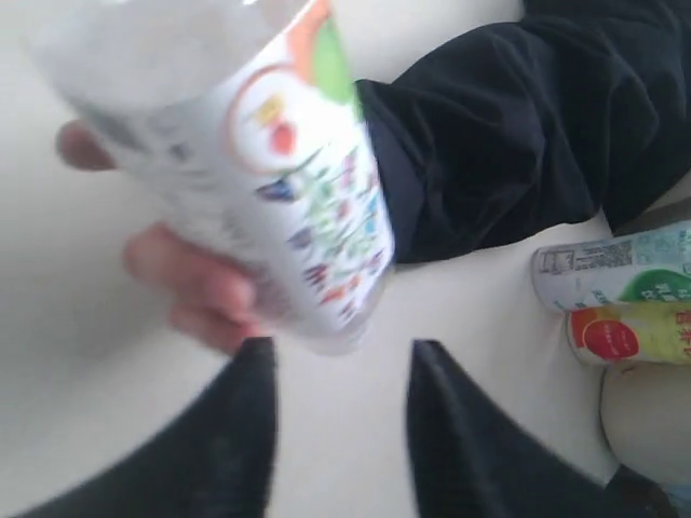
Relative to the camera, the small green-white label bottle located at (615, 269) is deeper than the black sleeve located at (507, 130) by 0.105 m.
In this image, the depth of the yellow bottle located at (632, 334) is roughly 0.455 m.
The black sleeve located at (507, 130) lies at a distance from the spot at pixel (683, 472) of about 0.344 m.
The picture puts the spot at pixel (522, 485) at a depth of 0.066 m.
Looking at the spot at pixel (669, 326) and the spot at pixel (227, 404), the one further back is the spot at pixel (669, 326).
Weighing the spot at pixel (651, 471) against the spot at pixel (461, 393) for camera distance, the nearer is the spot at pixel (461, 393).
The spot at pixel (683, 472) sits 0.447 m from the camera.
